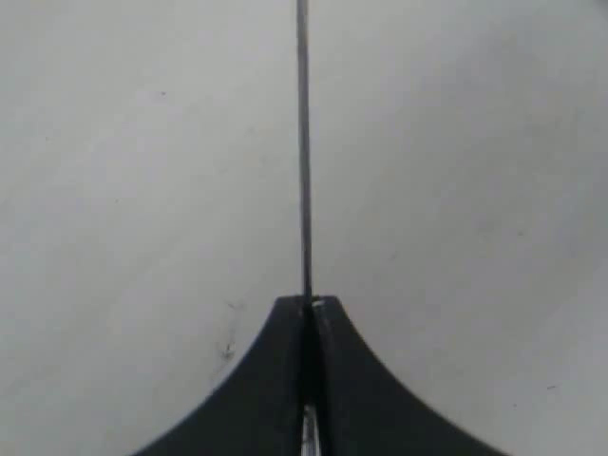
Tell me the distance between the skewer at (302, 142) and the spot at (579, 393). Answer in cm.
A straight line from the skewer at (302, 142) to the spot at (579, 393) would be 15.9 cm long.

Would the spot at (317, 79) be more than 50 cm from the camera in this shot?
No

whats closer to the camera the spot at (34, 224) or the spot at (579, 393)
Comparing how far the spot at (34, 224) and the spot at (579, 393) are from the camera, the nearer is the spot at (579, 393).

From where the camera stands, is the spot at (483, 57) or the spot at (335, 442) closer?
In the comparison between the spot at (483, 57) and the spot at (335, 442), the closer to the camera is the spot at (335, 442).

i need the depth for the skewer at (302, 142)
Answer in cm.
From where the picture was taken, the skewer at (302, 142) is about 21.8 cm away.

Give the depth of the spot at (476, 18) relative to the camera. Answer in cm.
The camera is separated from the spot at (476, 18) by 21.3 cm.

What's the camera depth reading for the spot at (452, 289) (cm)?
From where the picture was taken, the spot at (452, 289) is about 20.6 cm away.

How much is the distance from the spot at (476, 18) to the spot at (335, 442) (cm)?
The spot at (476, 18) and the spot at (335, 442) are 20.3 cm apart.

